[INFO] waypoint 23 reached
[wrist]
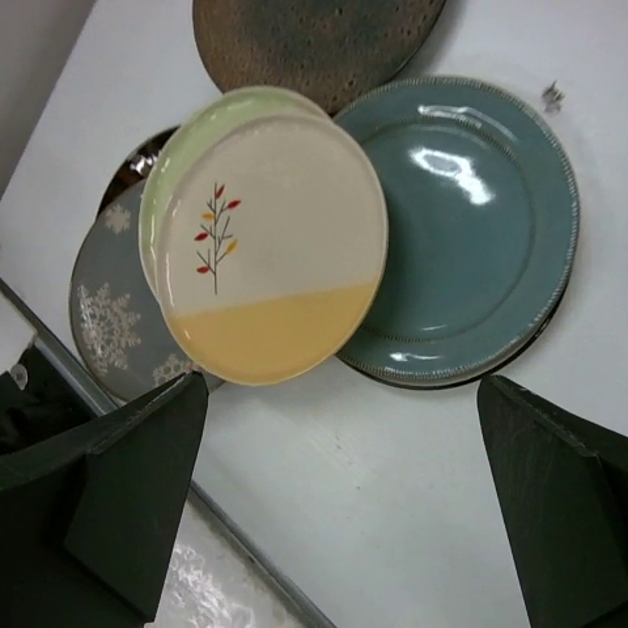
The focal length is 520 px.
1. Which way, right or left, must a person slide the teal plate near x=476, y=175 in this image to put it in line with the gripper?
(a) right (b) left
(b)
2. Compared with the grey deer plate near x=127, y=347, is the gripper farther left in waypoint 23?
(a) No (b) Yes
(a)
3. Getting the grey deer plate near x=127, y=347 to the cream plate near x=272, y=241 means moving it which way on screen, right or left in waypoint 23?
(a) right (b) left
(a)
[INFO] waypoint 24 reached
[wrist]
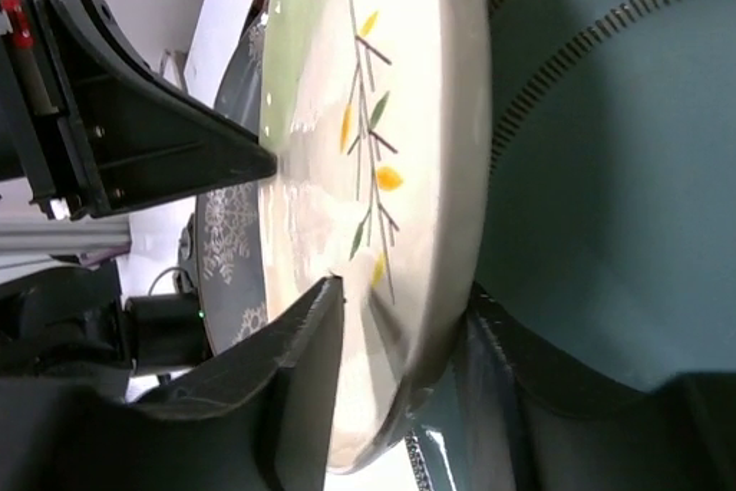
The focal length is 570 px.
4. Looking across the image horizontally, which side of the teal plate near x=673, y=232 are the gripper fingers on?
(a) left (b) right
(a)
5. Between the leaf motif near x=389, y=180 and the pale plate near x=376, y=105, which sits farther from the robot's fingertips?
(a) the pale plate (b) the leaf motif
(a)
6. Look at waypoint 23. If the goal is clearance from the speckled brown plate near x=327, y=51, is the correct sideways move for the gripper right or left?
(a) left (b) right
(b)
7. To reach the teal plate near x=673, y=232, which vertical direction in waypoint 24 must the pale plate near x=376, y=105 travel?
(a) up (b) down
(b)
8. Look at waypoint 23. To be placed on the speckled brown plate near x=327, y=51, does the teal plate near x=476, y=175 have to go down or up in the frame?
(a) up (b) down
(a)
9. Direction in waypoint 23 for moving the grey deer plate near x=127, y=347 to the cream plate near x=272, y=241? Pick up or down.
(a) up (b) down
(a)
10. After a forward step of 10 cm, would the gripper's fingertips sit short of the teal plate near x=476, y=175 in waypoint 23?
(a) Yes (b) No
(a)
